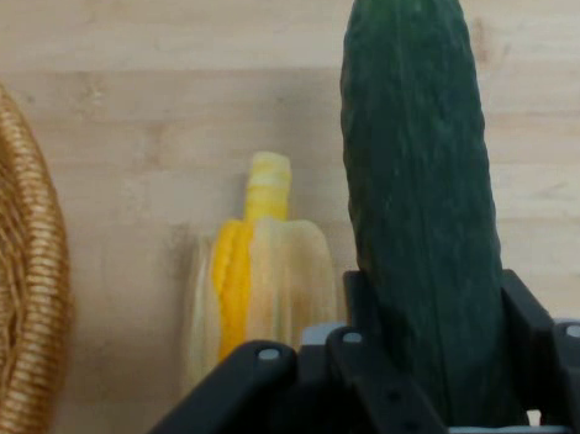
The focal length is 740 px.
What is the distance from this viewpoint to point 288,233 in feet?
0.866

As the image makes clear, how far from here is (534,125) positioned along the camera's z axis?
314 mm

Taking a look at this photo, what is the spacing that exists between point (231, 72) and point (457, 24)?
0.172 meters

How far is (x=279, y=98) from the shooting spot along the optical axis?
328 mm

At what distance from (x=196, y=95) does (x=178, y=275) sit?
8.3cm

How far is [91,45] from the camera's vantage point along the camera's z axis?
344 millimetres

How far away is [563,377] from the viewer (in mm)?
120

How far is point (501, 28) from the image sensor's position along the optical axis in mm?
332

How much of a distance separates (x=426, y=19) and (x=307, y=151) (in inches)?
5.85

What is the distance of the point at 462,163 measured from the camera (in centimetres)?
16.5

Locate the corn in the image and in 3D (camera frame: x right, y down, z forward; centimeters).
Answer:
(264, 289), at (-0.8, 2.4, 24.8)

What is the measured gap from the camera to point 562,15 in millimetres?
332

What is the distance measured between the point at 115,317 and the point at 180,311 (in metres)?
0.026

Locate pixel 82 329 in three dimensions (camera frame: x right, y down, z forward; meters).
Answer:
(-0.082, 0.045, 0.297)

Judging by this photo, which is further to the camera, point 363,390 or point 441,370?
point 441,370

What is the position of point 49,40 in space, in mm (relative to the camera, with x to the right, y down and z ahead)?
(-109, -81, 347)

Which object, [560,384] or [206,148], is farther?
[206,148]

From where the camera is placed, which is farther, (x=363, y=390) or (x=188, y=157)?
(x=188, y=157)
